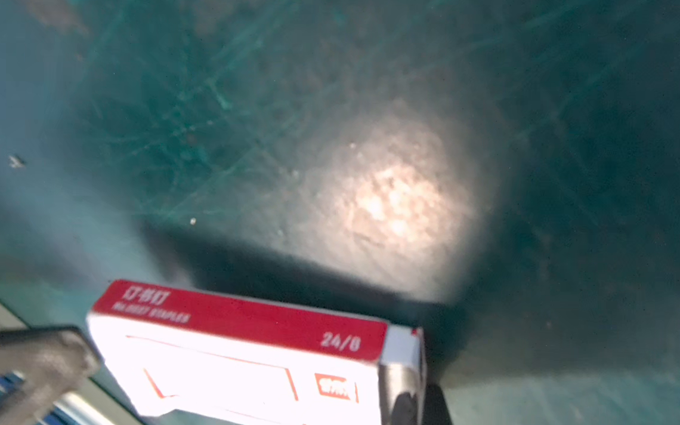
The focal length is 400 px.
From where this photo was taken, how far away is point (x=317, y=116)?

6.5 cm.

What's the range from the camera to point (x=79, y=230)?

12.2 cm.

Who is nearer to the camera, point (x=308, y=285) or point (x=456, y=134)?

Point (x=456, y=134).

